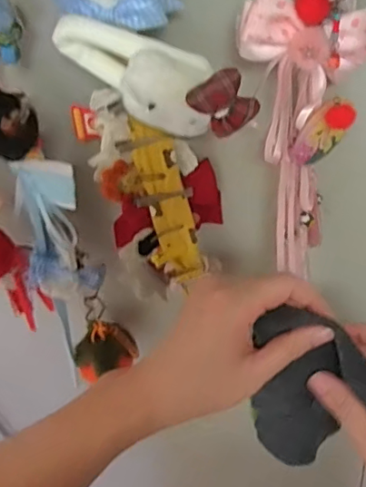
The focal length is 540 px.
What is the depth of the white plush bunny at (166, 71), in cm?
37.7
